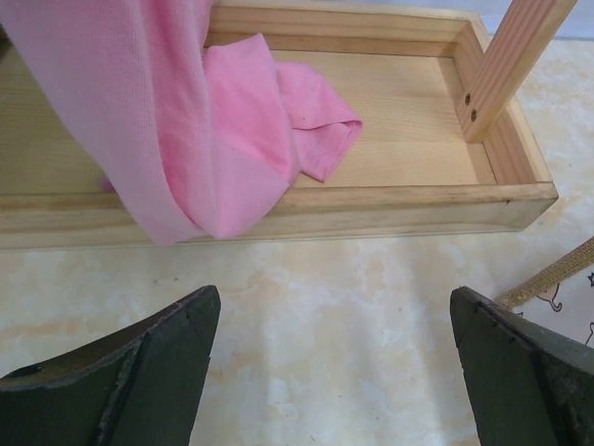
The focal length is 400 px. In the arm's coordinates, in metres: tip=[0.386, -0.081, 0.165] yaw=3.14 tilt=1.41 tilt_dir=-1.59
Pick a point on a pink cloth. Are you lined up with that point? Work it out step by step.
Pink cloth: pixel (200, 140)
Spot straight below the gripper: (310, 382)
Gap right in the image ≈ -0.055 m
Gap up in the image ≈ 0.056 m
Image right, in the arm's axes = (cos(yaw), sin(yaw)) = (cos(3.14), sin(3.14)) = (-1.000, 0.002)
Image up, in the arm's axes = (-sin(yaw), cos(yaw)) = (-0.002, -1.000)
Move = gap right × image right + gap up × image up = -0.055 × (-1.000, 0.002) + 0.056 × (-0.002, -1.000) = (0.055, -0.056) m
Target = tip + move = (0.386, -0.081) + (0.055, -0.056) = (0.441, -0.137) m
Distance to move = √(0.055² + (-0.056)²) = 0.078 m
Lined up (within 0.02 m)? 0.078 ≥ 0.02, so no
